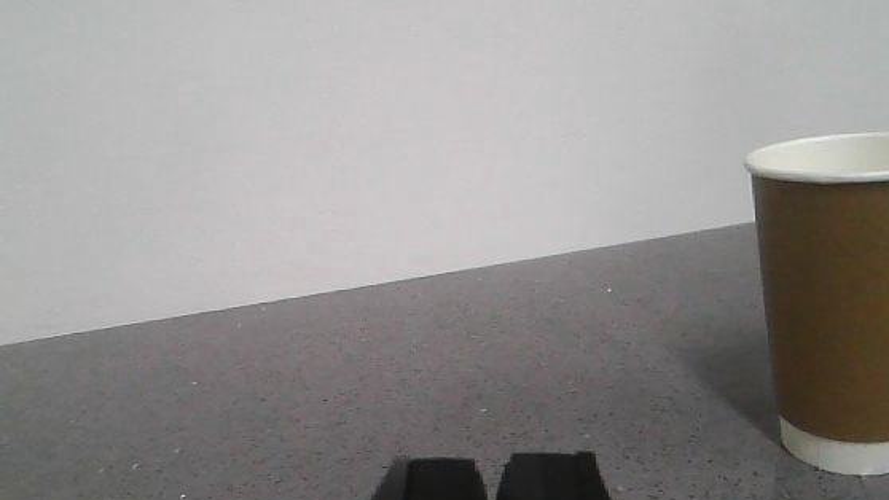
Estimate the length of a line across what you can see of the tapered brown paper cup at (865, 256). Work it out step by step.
Physical size ≈ 14.9 cm
Edge pixels: (865, 132), (865, 475)
Apparent size = 475 − 132 = 343 px
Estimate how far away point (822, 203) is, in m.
0.29
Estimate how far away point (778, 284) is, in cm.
32.7
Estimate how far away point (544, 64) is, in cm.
65.3
